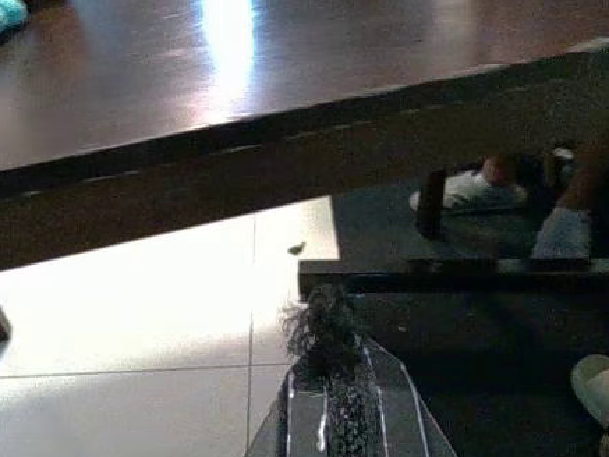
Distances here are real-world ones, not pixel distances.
measured distance the point at (190, 138) to the point at (183, 184)	1.2 inches
distance camera to the point at (183, 184)	12.9 inches
more distant of the point at (365, 145) / the point at (17, 353)	the point at (17, 353)
d(the point at (365, 145), the point at (145, 226))	5.6 inches
